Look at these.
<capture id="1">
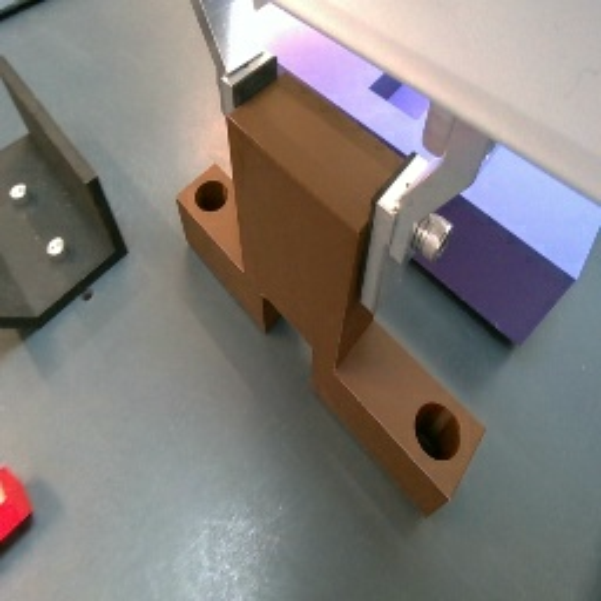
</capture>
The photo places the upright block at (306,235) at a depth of 130mm.
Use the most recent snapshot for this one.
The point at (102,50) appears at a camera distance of 324mm.
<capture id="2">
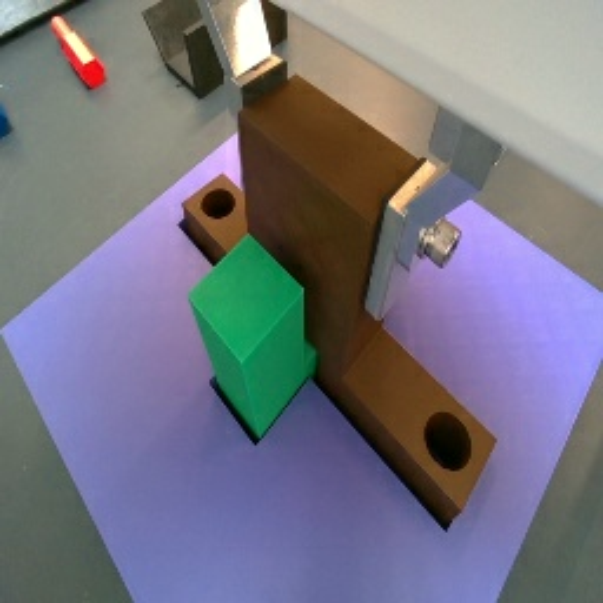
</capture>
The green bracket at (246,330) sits 123mm from the camera.
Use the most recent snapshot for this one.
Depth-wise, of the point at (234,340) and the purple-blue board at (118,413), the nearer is the point at (234,340).
